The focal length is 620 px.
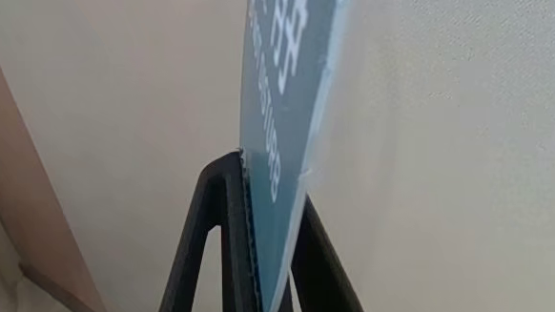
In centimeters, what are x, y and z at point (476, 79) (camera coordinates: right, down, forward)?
(8.6, -3.3, 29.4)

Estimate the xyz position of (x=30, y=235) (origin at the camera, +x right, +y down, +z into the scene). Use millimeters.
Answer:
(-389, 123, 920)

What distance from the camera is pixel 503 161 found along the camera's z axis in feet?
1.015

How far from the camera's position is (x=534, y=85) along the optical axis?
0.281 m

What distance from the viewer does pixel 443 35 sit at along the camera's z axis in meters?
0.289

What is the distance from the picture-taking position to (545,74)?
0.904ft

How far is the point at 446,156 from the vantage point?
326 millimetres

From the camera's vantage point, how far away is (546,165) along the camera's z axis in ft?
0.975

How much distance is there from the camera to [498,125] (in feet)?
0.987

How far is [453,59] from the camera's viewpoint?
0.294m

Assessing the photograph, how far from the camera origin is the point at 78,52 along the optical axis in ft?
1.559
